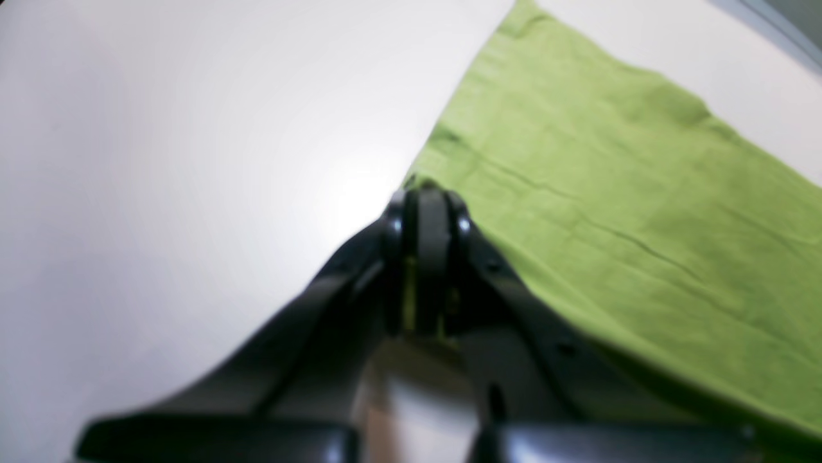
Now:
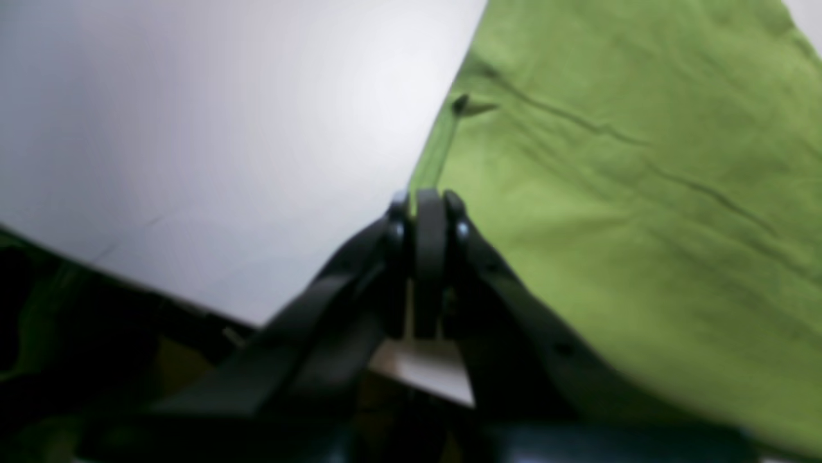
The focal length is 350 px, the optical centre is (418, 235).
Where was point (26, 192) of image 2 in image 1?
out of view
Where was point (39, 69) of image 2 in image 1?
out of view
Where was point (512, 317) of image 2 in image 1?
on the gripper
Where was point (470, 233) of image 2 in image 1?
on the gripper
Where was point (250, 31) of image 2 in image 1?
[56, 369]
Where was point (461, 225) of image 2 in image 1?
on the gripper
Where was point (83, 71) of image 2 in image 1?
out of view
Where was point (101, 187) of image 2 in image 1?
out of view
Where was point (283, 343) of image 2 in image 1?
on the gripper
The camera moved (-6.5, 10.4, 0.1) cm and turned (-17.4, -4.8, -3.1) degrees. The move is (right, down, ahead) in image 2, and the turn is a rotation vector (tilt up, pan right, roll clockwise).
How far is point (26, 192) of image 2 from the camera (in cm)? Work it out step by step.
Match in image 1: out of view, so can't triangulate
Depth ≈ 15.4 cm
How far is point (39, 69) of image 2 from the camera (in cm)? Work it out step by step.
Match in image 1: out of view, so can't triangulate
Depth ≈ 16.1 cm
